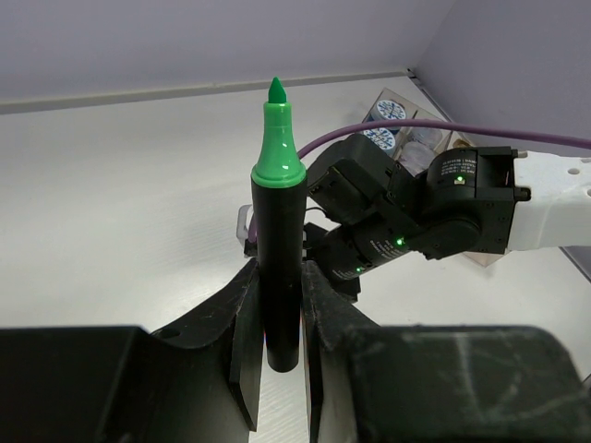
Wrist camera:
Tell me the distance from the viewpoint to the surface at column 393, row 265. 561 mm
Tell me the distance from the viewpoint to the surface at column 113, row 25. 531 mm
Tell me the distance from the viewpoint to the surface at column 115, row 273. 436 mm
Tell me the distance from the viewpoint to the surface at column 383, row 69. 898 mm
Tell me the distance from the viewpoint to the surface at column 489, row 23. 755 mm
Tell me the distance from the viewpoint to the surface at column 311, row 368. 32 mm
